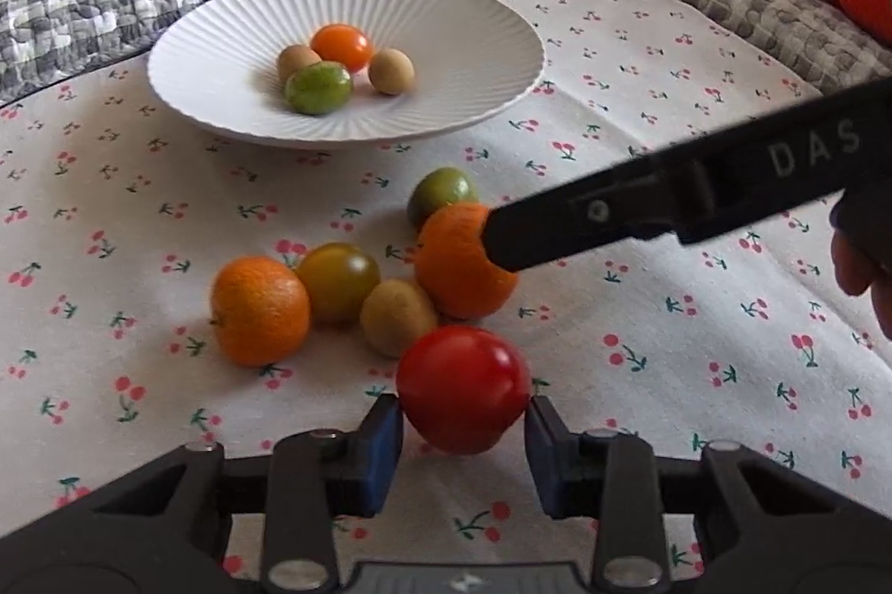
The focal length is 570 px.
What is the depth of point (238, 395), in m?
0.18
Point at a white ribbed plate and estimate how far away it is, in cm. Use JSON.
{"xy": [472, 68], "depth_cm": 30.2}
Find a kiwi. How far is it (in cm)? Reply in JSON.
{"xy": [398, 317], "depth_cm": 18.5}
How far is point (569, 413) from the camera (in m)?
0.19
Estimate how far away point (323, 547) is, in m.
0.06
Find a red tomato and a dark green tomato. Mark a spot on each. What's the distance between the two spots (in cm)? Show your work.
Red tomato: pixel (463, 389), depth ≈ 13.5 cm
Dark green tomato: pixel (339, 283), depth ≈ 19.3 cm
Gap across the image ≈ 5.0 cm
Depth gap = 19.3 - 13.5 = 5.8 cm
Straight-line distance = √(gap across the image² + depth gap²) = √(5.0² + 5.8²) = 7.7 cm
